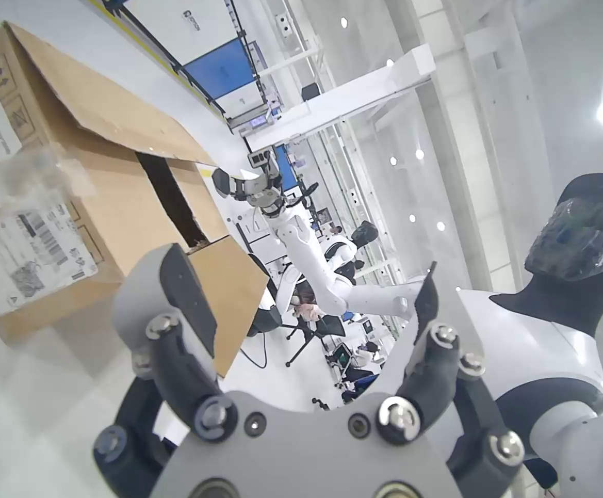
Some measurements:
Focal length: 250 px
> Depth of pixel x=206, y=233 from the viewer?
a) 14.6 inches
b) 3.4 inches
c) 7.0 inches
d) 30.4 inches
a) 14.6 inches
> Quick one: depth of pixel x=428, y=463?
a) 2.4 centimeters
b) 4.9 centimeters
b) 4.9 centimeters
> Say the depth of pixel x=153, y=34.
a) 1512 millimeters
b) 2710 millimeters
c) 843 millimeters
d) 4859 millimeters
b) 2710 millimeters
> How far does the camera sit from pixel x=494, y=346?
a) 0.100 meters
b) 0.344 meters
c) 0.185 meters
b) 0.344 meters
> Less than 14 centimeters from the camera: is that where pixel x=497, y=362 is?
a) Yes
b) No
b) No
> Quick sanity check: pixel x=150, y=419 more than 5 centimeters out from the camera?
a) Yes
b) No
a) Yes
